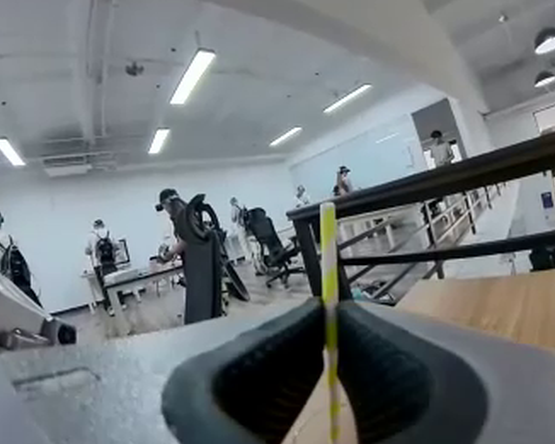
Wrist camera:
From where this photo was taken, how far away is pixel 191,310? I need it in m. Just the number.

1.10

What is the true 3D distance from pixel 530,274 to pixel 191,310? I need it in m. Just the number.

1.16

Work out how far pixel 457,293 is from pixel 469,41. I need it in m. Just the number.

5.99

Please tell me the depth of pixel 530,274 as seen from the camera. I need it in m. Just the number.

0.38

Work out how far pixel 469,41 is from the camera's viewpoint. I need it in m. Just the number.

3.55

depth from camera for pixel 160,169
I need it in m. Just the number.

6.20

